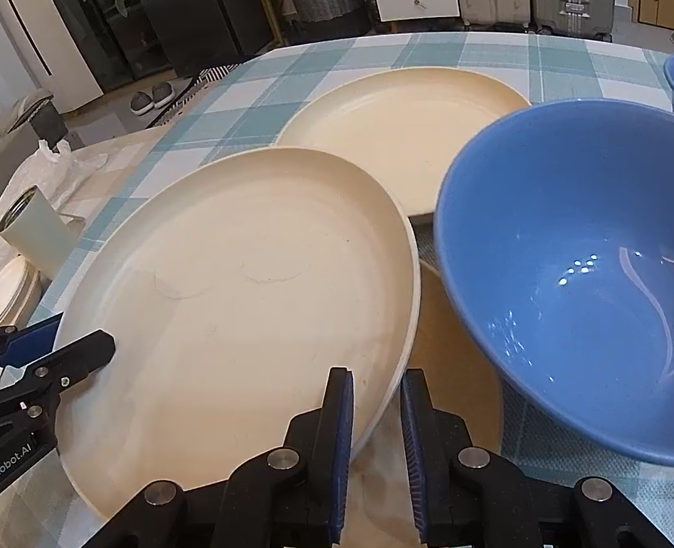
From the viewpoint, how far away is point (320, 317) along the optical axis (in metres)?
0.178

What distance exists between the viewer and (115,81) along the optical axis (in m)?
2.526

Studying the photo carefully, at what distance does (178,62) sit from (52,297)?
2346mm

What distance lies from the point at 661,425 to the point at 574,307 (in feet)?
0.258

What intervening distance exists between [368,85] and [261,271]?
26.6 cm

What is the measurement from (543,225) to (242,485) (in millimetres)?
185

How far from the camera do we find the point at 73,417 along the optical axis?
0.540 ft

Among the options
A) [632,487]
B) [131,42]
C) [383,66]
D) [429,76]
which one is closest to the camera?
[632,487]

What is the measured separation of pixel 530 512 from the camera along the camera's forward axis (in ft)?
0.182

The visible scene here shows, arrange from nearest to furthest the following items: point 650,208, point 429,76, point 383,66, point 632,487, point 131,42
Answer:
point 632,487 < point 650,208 < point 429,76 < point 383,66 < point 131,42

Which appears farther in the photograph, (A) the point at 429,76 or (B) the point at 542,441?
(A) the point at 429,76

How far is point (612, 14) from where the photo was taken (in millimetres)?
1164

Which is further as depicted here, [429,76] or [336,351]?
[429,76]

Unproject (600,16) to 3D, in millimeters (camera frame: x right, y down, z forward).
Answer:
(1106, -1143, 1201)

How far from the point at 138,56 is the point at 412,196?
2.887m

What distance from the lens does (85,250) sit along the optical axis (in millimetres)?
389

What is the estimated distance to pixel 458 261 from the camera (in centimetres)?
14.1

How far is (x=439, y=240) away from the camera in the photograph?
13.8cm

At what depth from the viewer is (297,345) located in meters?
0.173

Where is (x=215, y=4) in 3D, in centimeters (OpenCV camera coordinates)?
(-68.4, -143.1, 173.6)

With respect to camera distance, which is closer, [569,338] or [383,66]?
[569,338]

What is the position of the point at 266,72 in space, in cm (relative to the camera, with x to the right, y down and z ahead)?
(-11.0, -29.8, 54.0)

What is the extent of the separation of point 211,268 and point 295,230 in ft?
0.164
